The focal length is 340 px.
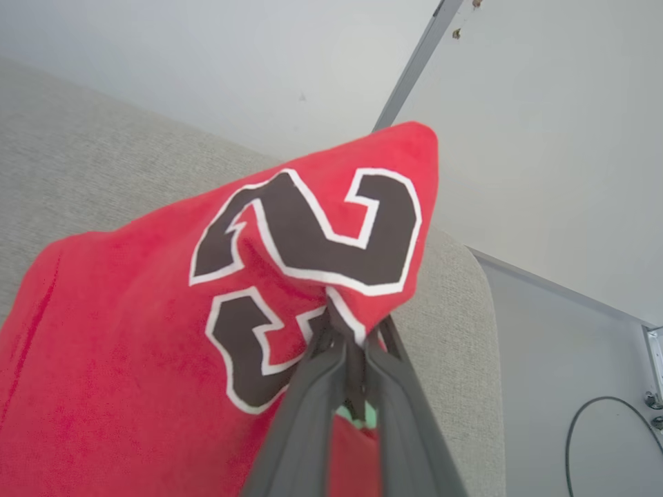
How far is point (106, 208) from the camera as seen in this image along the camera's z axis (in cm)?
24.6

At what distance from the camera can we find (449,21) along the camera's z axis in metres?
0.388

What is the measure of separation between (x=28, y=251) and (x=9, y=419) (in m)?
0.098

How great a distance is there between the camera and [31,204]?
0.230 metres

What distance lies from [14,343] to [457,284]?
32.8 cm

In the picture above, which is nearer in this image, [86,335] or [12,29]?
[86,335]

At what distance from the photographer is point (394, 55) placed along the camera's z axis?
1.303 ft

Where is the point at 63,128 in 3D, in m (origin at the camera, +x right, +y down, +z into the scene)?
(-0.207, -0.093, 0.270)

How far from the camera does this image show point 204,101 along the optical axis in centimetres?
48.0

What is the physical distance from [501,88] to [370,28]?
0.663ft

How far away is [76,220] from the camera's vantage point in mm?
234

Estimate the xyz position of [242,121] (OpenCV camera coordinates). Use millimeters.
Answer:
(-129, -186, 506)

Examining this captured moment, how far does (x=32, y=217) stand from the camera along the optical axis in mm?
226

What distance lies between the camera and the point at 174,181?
0.276 m

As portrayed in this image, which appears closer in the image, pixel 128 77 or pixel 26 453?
pixel 26 453

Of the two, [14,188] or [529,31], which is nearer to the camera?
[14,188]

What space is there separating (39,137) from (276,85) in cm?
27.3

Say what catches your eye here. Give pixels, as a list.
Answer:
- garment (139, 325)
- black cable (616, 399)
